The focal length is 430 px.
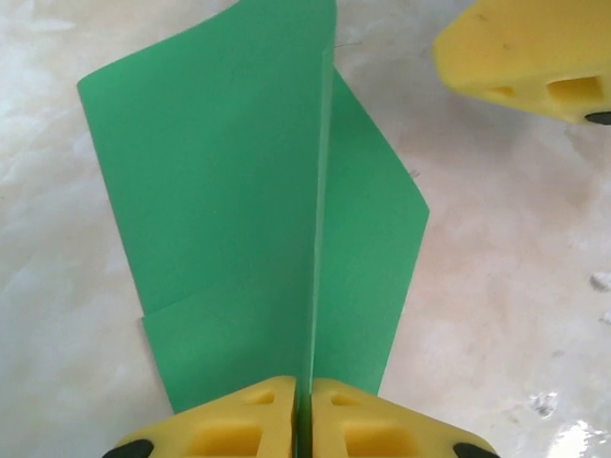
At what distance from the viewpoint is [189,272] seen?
12.6cm

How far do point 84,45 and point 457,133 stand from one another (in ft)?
0.479

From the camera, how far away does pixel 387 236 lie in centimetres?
13.7

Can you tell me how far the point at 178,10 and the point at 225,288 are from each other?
0.409 feet

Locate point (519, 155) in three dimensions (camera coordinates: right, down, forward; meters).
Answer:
(0.078, -0.027, 0.157)

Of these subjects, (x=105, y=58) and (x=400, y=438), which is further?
(x=105, y=58)

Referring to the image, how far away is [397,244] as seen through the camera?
136 millimetres

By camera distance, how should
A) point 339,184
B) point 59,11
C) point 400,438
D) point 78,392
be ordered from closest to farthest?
point 400,438 < point 78,392 < point 339,184 < point 59,11

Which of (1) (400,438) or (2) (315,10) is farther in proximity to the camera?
(2) (315,10)

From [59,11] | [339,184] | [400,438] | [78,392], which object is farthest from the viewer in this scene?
[59,11]

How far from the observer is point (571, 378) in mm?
120

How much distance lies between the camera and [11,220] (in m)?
0.129

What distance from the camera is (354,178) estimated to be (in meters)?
0.146

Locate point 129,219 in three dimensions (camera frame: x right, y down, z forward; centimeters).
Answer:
(-5.4, -0.3, 13.2)

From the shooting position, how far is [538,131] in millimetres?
163

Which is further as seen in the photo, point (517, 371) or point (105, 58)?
point (105, 58)

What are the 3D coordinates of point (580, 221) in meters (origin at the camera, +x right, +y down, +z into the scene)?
(0.093, -0.003, 0.146)

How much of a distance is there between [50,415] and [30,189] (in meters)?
0.070

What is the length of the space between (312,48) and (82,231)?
0.361 ft

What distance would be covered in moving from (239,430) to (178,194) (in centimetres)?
8.6

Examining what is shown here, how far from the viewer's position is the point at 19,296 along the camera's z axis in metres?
0.118

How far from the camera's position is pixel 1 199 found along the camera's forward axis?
0.132m

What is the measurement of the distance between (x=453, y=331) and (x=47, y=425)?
111mm
